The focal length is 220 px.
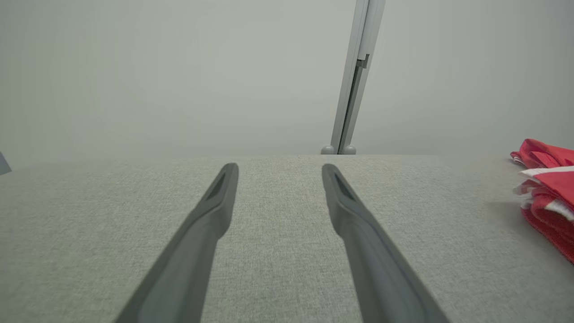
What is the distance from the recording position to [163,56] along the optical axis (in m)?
0.516

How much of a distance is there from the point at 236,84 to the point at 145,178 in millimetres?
357

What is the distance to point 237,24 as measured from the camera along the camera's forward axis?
500mm

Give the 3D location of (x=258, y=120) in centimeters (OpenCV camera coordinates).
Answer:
(-8.1, -9.5, 61.8)

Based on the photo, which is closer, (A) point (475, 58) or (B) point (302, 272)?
(B) point (302, 272)

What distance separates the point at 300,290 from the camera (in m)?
0.159

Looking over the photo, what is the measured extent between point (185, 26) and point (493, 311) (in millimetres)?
652

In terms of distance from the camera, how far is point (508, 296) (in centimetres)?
15.8

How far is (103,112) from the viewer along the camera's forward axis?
1.853ft

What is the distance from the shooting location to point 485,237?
0.693 feet

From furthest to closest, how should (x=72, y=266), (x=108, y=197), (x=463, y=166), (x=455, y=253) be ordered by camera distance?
(x=463, y=166)
(x=108, y=197)
(x=455, y=253)
(x=72, y=266)

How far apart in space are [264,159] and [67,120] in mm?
604

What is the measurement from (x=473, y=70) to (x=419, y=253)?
0.674 metres

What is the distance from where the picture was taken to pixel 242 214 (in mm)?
226

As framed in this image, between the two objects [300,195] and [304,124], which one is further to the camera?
[304,124]

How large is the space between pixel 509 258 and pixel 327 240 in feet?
0.545

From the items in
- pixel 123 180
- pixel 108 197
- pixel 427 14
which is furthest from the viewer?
pixel 427 14

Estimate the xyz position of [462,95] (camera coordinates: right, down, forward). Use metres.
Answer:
(0.524, -0.177, 0.644)

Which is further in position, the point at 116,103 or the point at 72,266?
the point at 116,103

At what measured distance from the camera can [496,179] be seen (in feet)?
1.051

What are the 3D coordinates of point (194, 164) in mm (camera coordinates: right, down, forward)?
(-136, 14, 323)

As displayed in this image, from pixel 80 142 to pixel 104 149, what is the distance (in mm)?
63

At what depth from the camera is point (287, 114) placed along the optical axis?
0.618 m
